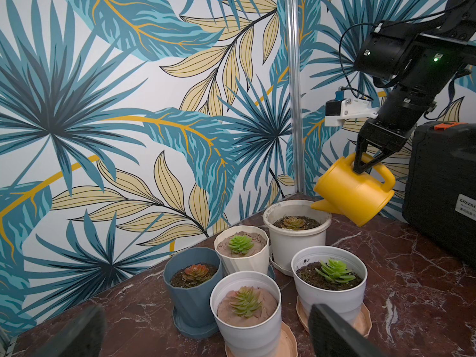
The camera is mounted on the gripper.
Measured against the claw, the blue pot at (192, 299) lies left.
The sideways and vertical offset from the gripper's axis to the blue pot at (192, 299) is 28 mm left and 295 mm down.
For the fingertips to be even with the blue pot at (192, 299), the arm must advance 237 mm.
